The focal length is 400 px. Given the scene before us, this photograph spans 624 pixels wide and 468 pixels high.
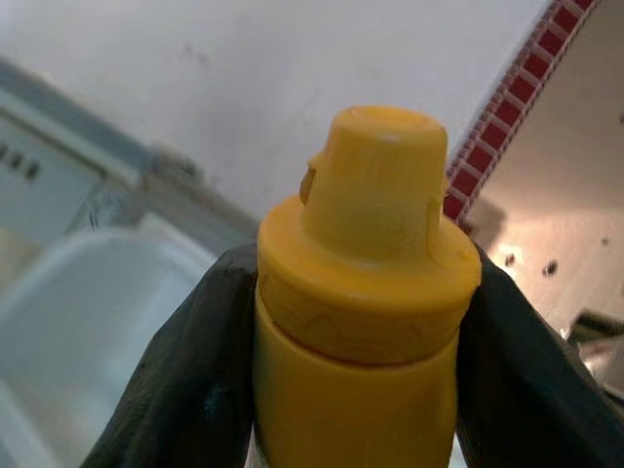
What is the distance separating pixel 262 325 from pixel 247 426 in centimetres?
1.8

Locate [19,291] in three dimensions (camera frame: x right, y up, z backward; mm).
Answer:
(-122, -26, -163)

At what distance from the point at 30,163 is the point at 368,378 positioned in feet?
1.226

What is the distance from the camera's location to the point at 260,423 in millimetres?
68

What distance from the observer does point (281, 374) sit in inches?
2.44

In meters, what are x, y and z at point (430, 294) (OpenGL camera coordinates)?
(0.017, -0.010, -0.057)

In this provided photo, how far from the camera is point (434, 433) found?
2.61 inches

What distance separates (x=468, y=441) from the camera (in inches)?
2.58

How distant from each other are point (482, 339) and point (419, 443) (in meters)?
0.021

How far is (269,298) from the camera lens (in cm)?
6.1

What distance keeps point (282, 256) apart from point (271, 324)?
11 millimetres

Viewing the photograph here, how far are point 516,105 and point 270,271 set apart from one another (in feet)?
2.625

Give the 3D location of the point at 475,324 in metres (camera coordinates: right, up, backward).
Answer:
(0.026, -0.015, -0.063)

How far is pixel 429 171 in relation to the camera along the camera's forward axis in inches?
2.29

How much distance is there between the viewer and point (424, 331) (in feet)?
0.188

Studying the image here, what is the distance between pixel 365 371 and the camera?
0.191 ft

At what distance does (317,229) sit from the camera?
0.061m
